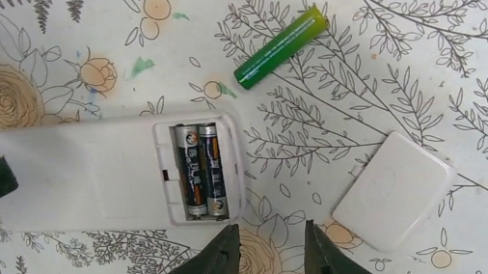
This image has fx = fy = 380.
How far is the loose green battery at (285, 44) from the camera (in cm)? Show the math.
Real span ~ 4.3 cm
Edge pixels: (238, 83), (322, 14)
Apparent span = sqrt((322 - 238)**2 + (83 - 14)**2) = 109 px
Depth = focal length * real span / apparent span = 380 * 4.3 / 109 = 15.0 cm
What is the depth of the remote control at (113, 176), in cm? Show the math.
Real span ~ 5.5 cm
Edge pixels: (109, 119), (117, 231)
Apparent span = sqrt((117 - 109)**2 + (231 - 119)**2) = 112 px
Depth = focal length * real span / apparent span = 380 * 5.5 / 112 = 18.7 cm
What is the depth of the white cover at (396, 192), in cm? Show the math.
Real span ~ 4.9 cm
Edge pixels: (362, 240), (427, 151)
Apparent span = sqrt((427 - 362)**2 + (240 - 151)**2) = 110 px
Depth = focal length * real span / apparent span = 380 * 4.9 / 110 = 16.9 cm
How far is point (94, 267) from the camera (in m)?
0.217
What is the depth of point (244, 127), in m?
0.175
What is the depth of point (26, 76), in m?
0.188
